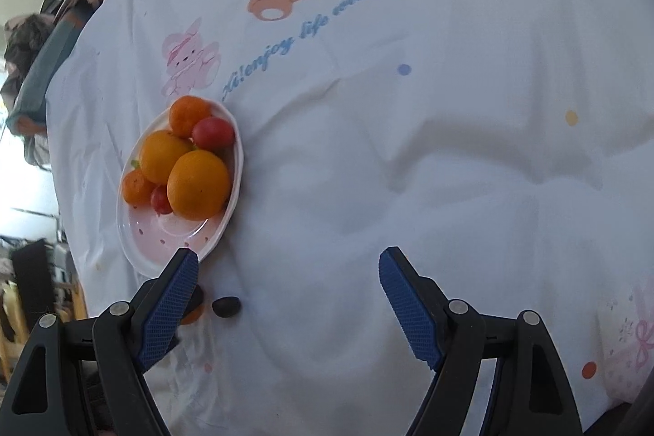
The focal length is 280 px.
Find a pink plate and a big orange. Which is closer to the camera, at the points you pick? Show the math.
Pink plate: at (149, 237), depth ≈ 29.0 cm
Big orange: at (200, 184), depth ≈ 21.9 cm
Depths: 21.9 < 29.0
Closer to the camera: big orange
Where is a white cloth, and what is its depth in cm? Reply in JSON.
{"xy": [469, 114], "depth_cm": 15.0}
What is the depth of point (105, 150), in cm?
38.5
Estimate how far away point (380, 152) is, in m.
0.182
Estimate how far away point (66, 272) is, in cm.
152.5
